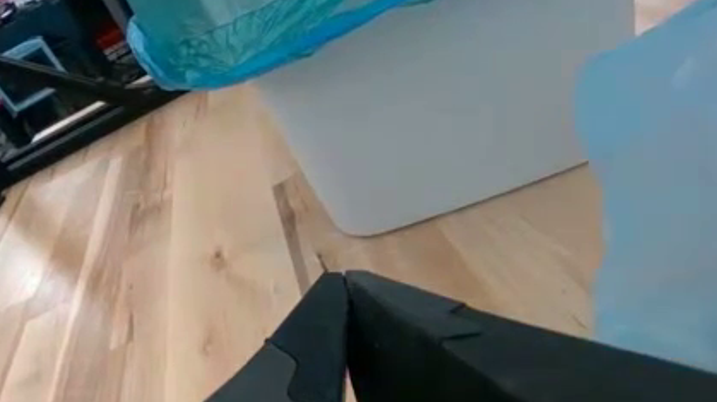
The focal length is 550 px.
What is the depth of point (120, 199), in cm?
54.6
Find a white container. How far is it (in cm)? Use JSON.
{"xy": [421, 113], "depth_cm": 28.3}
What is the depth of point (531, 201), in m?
0.301
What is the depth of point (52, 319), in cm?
42.6
